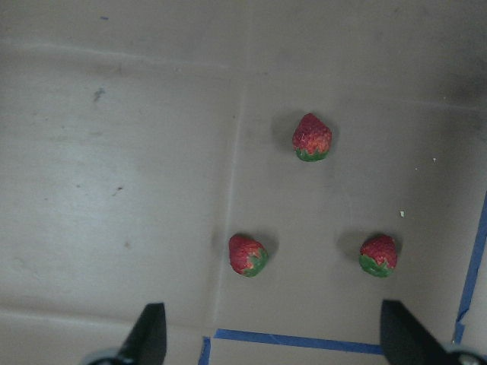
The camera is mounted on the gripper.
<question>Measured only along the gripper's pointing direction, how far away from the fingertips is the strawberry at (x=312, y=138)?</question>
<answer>around 5 in</answer>
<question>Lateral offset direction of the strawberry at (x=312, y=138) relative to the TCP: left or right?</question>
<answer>right</answer>
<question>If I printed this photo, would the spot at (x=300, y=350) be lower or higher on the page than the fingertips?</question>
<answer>lower</answer>
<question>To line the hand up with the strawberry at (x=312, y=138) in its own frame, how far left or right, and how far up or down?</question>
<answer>2 in right / 3 in up</answer>
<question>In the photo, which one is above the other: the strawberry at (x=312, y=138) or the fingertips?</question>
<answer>the strawberry at (x=312, y=138)</answer>
